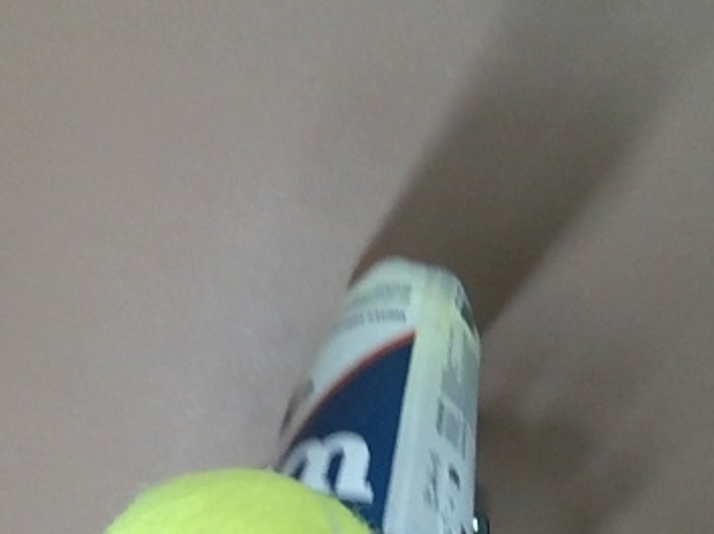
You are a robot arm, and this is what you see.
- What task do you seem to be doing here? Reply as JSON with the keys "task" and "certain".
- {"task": "possibly approaching or handling a labelled container on a plain surface", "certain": false}
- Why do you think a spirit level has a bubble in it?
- The bubble rises to the highest point of the tube, so it rests in the middle when the surface is level.
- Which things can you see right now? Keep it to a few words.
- Fuzzy yellow-green ball, labelled container, plain brownish surface
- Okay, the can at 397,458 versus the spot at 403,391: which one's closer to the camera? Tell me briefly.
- The can at 397,458, it seems.
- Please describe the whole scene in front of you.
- A pale container with a dark blue and white label is seen against a plain grey-brown surface, casting a long shadow. The top of a fuzzy yellow-green ball, which looks like a tennis ball, shows at the bottom edge. The view is a little blurry, and the rest of the surface looks empty.
